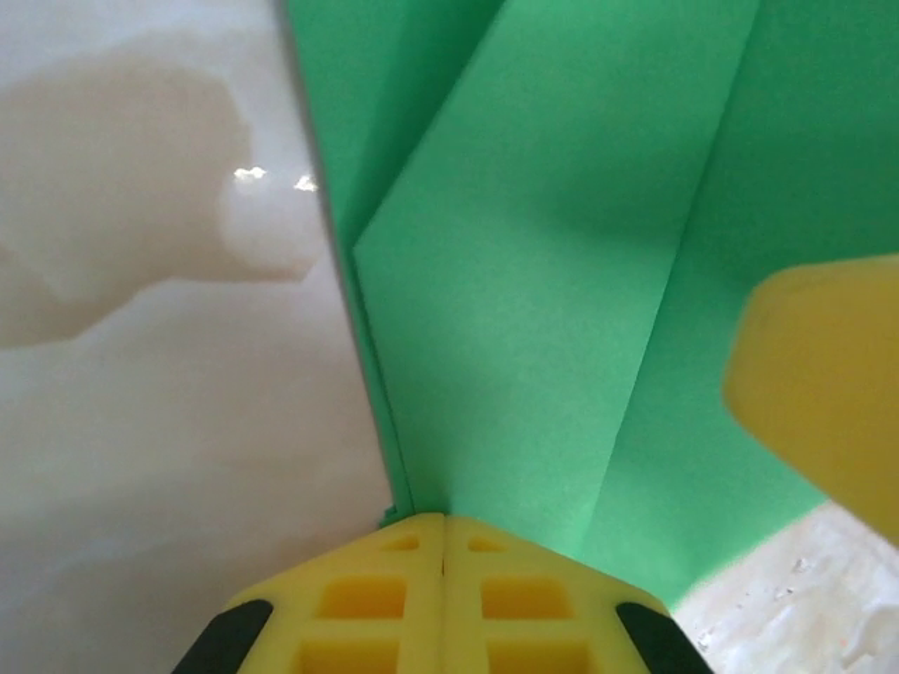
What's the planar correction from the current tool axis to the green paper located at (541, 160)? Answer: 0.6 inches right, 2.4 inches up
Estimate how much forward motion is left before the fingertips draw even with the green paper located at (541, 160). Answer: roughly 0.7 inches
